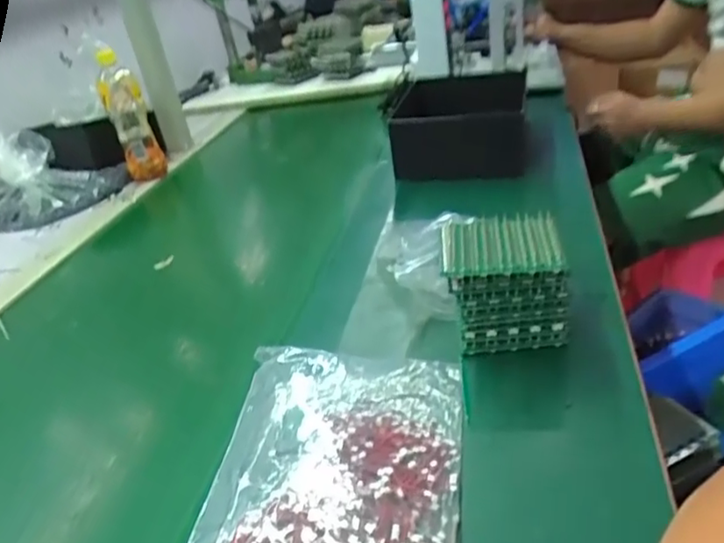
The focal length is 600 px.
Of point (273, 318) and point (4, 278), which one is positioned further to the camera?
point (273, 318)

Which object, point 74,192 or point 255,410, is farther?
point 74,192

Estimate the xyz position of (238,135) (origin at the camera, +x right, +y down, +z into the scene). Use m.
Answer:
(-0.322, -0.356, 1.571)

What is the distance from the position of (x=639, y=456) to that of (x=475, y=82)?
1.036 meters

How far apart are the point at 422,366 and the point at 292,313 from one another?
0.825 metres

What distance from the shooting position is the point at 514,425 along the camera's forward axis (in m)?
0.436

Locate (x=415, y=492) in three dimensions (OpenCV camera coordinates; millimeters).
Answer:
(34, 142, 385)

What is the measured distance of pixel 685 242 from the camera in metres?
1.204

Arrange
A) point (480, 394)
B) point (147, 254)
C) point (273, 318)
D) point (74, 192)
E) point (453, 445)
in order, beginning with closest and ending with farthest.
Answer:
1. point (453, 445)
2. point (480, 394)
3. point (74, 192)
4. point (147, 254)
5. point (273, 318)

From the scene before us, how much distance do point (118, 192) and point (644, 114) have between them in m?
1.101

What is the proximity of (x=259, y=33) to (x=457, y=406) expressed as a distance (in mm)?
1330

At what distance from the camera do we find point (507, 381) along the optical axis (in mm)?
483

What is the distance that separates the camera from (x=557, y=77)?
4.235ft

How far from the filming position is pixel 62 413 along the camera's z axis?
31.78 inches

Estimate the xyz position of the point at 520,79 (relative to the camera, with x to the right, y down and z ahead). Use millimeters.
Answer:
(345, -420, 1311)

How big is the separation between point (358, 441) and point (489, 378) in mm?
128

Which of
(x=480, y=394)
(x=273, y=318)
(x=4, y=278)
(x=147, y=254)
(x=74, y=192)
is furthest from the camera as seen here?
(x=273, y=318)

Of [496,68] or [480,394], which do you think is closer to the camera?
[480,394]

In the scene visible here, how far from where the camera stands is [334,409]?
468mm

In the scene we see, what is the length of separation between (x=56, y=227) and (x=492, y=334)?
0.760 metres

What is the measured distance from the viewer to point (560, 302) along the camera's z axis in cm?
48.6

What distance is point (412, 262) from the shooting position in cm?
56.4

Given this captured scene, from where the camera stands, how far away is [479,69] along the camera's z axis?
1.257m
